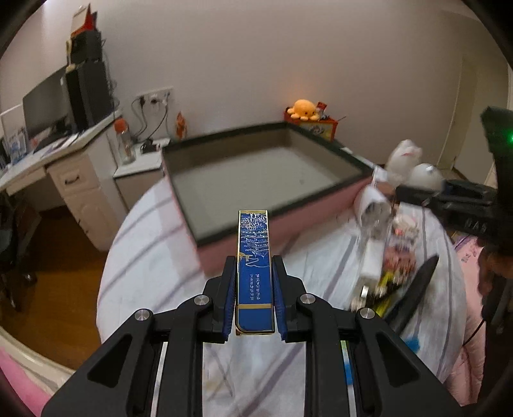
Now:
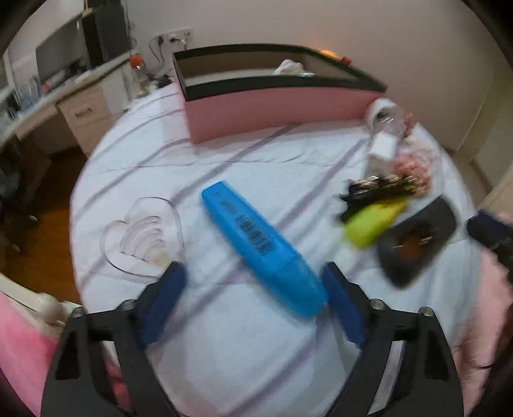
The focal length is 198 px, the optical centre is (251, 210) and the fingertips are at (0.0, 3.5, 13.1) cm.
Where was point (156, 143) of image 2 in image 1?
[170, 278]
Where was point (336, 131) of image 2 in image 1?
[330, 235]
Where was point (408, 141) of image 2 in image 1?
[393, 224]
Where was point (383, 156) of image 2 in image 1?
[372, 274]
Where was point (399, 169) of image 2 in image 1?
[386, 266]
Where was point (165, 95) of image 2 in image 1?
[161, 200]
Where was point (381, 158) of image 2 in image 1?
[370, 278]
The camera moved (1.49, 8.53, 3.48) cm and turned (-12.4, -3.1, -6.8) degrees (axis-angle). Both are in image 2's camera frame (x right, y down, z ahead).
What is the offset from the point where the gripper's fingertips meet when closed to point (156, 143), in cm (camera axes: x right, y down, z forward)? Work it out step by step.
Same point in image 1: (170, 278)
Lens distortion: too large to triangulate
Depth by eye ~ 18.1 cm
Right of the camera ~ -9.8 cm
Down from the camera ~ -6.9 cm
From the fingertips = (right, down, depth) - fingertips = (-9.8, -6.9, 18.1) - (0.0, 3.5, 13.1) = (-9.8, -10.4, 5.0) cm
Is that point where the fingertips would close? no
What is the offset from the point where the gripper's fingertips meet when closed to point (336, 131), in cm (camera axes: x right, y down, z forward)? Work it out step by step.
Same point in image 1: (330, 235)
Lens distortion: too large to triangulate
Depth by eye ~ 18.9 cm
Right of the camera ~ 9.3 cm
Down from the camera ~ -8.7 cm
From the fingertips = (right, down, depth) - fingertips = (9.3, -8.7, 18.9) - (0.0, 3.5, 13.1) = (9.3, -12.2, 5.8) cm
Is that point where the fingertips would close? no
